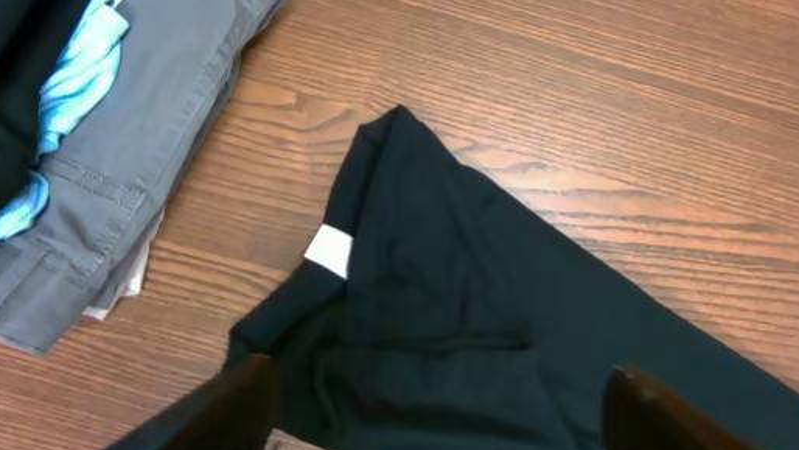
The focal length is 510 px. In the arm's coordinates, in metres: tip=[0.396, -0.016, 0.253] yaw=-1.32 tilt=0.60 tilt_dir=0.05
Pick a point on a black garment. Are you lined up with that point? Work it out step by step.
Black garment: at (446, 355)
Going straight down, the gripper lands at: (389, 300)
Error right in the image ≈ 0.040 m
Error up in the image ≈ -0.037 m
Image right, in the arm's axes = (cos(yaw), sin(yaw)) = (cos(-1.32), sin(-1.32)) = (0.248, -0.969)
Image up, in the arm's axes = (-sin(yaw), cos(yaw)) = (0.969, 0.248)
Move = error right × image right + error up × image up = 0.040 × (0.248, -0.969) + (-0.037) × (0.969, 0.248) = (-0.026, -0.048) m
Goal = tip + move = (0.396, -0.016) + (-0.026, -0.048) = (0.370, -0.064) m
Length of the move = √((-0.026)² + (-0.048)²) = 0.055 m
Lined up (within 0.02 m)? 0.055 ≥ 0.02, so no
